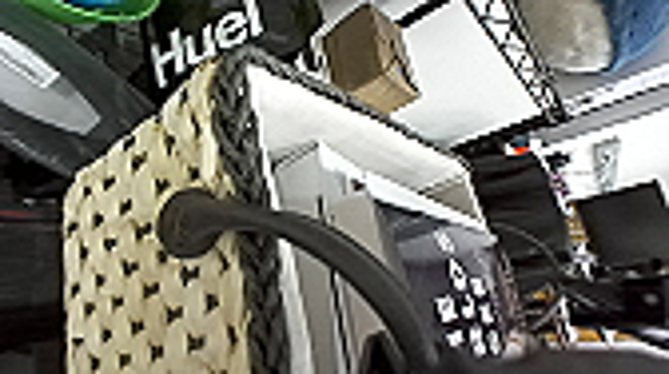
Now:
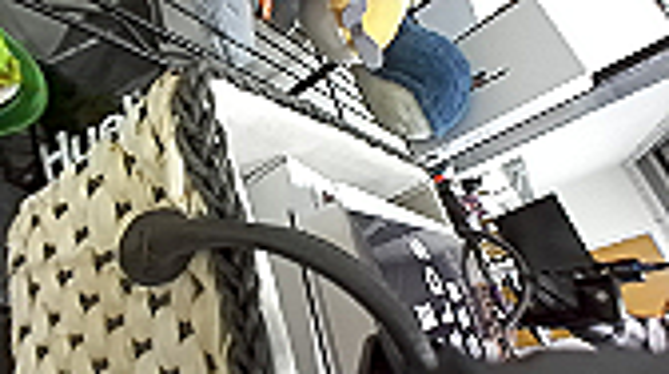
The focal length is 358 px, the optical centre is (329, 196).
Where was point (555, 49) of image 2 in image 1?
out of view
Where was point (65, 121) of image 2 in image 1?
[180, 18]
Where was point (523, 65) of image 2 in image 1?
out of view
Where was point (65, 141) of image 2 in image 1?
[180, 40]
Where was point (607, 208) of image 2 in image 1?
out of view
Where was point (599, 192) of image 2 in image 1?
out of view
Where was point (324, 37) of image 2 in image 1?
out of view
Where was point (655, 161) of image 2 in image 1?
out of view
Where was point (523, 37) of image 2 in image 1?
out of view
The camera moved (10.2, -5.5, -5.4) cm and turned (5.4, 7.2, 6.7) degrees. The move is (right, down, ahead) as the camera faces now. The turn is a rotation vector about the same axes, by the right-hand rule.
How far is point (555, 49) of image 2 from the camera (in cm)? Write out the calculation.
In image 1: out of view, so can't triangulate
Depth by eye ≈ 48.8 cm
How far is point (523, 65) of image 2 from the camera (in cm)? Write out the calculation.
In image 1: out of view, so can't triangulate
Depth by eye ≈ 50.9 cm
